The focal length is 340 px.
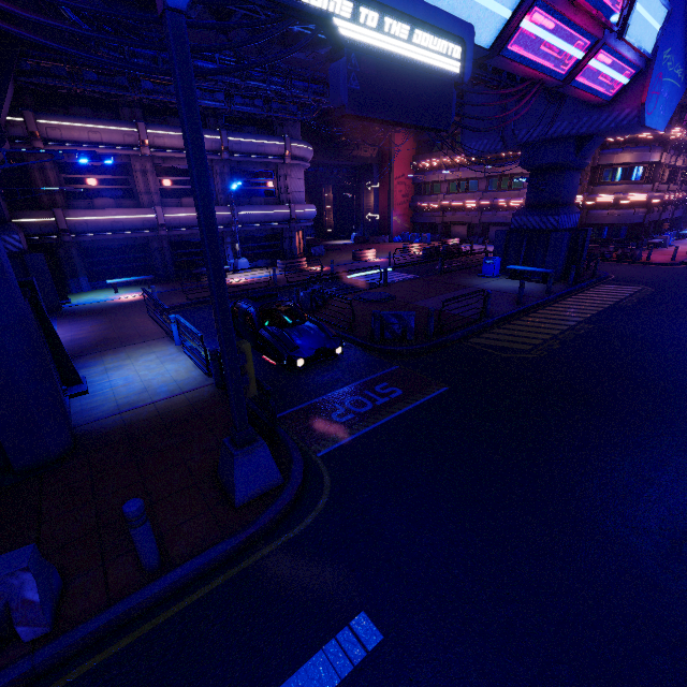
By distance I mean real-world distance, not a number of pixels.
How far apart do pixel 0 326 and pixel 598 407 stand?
1184 cm

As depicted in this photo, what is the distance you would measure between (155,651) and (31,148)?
24.3m

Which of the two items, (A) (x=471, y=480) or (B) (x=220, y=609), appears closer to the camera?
(B) (x=220, y=609)

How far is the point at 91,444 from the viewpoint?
22.8 ft

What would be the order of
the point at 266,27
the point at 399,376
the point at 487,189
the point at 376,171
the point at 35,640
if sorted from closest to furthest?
the point at 35,640
the point at 399,376
the point at 266,27
the point at 487,189
the point at 376,171

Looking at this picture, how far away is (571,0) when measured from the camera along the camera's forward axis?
9.72 meters

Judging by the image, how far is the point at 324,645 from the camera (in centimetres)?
380

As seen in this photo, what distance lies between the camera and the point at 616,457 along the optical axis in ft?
21.0

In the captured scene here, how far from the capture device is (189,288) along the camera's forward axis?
21.1 metres

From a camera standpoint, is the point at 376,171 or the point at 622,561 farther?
the point at 376,171

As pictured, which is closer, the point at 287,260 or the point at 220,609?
the point at 220,609

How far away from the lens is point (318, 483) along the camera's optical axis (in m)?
6.04

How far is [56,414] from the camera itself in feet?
21.3

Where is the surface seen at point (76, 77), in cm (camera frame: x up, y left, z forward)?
(1270, 1275, 1642)

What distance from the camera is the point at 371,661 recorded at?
365cm

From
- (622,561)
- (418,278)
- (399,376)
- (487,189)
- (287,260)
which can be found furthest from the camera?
(487,189)

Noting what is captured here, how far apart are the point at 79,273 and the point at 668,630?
27092mm

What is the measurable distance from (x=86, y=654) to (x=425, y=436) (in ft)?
19.3

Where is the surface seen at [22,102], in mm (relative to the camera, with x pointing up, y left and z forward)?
(12321, 16437, 17562)

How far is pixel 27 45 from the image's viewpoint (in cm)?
1727

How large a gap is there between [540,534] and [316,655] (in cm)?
346

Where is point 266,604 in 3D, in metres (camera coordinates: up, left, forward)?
(-3.20, 0.94, 4.21)

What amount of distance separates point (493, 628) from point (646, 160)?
3764 cm
